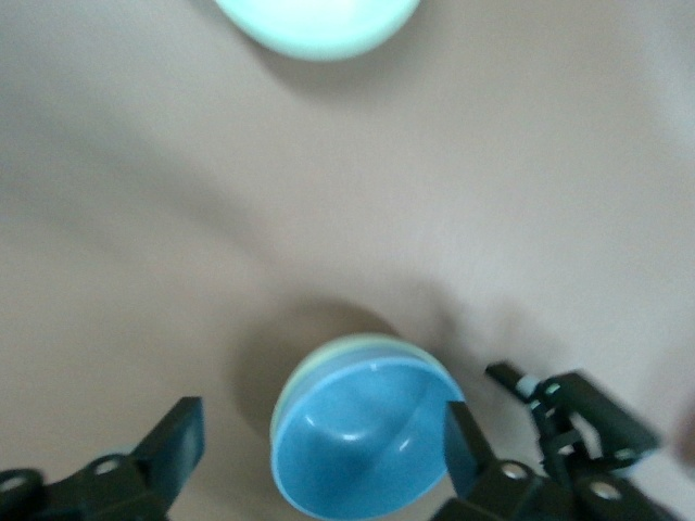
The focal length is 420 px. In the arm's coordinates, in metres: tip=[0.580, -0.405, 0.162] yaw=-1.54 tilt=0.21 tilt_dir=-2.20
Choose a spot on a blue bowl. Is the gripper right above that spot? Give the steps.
Blue bowl: pixel (364, 440)
Spot straight below the gripper: (301, 304)
Error right in the image ≈ 0.042 m
Error up in the image ≈ -0.107 m
Image right, in the arm's axes = (cos(yaw), sin(yaw)) = (cos(-1.54), sin(-1.54)) = (0.031, -1.000)
Image up, in the arm's axes = (-sin(yaw), cos(yaw)) = (1.000, 0.031)
Move = error right × image right + error up × image up = 0.042 × (0.031, -1.000) + (-0.107) × (1.000, 0.031) = (-0.106, -0.045) m
Goal = tip + move = (0.580, -0.405) + (-0.106, -0.045) = (0.474, -0.450) m
Length of the move = √((-0.106)² + (-0.045)²) = 0.115 m
Lined up (within 0.02 m)? 0.115 ≥ 0.02, so no
